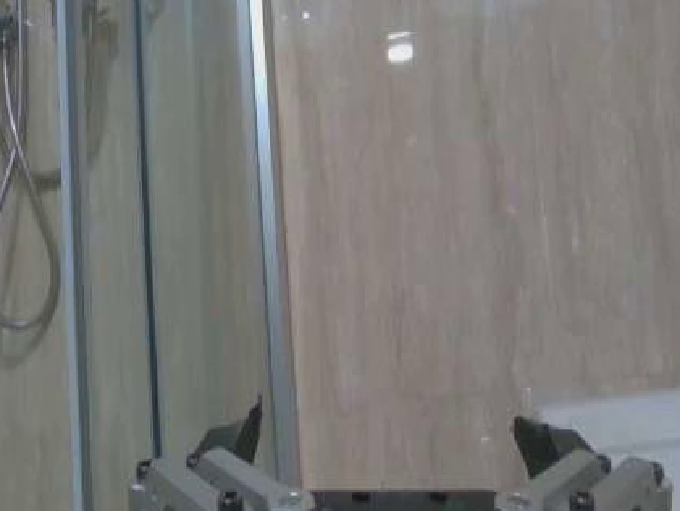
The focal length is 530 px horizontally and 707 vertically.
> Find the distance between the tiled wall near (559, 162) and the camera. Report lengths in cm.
82.3
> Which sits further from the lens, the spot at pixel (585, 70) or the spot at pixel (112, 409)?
spot at pixel (585, 70)
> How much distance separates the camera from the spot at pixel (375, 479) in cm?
80.3
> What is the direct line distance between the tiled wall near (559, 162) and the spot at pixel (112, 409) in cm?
68.8
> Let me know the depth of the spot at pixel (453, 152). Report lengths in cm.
85.3
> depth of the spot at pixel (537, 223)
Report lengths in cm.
81.6
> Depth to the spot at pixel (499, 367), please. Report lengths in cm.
79.5
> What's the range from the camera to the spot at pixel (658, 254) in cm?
77.9
